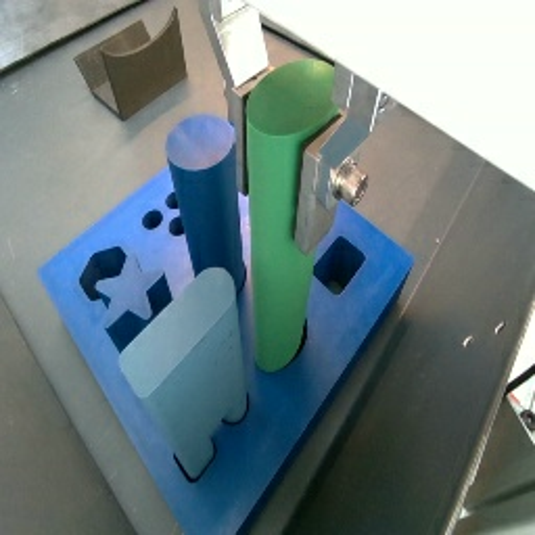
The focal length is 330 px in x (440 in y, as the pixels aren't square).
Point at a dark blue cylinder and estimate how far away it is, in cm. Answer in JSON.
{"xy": [201, 149], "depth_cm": 18.8}
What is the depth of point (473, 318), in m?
0.18
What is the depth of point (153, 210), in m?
0.31
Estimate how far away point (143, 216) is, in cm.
30.4
